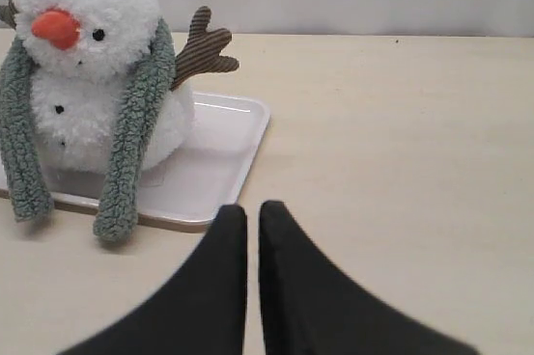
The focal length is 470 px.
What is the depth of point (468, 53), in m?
0.636
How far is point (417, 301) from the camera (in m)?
0.319
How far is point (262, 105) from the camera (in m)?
0.513
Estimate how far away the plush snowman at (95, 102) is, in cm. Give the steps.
True span ≈ 15.0 cm
Edge pixels: (12, 48), (171, 152)
Span in the image = √((171 − 12)² + (152 − 48)²) = 190 px
Distance = focal length × true span ÷ span in the image = 470 × 15.0 ÷ 190 = 37.1 cm
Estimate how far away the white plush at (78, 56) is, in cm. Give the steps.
True span ≈ 8.7 cm
Edge pixels: (17, 34), (127, 74)
Span in the image = √((127 − 17)² + (74 − 34)²) = 117 px
Distance = focal length × true span ÷ span in the image = 470 × 8.7 ÷ 117 = 34.9 cm
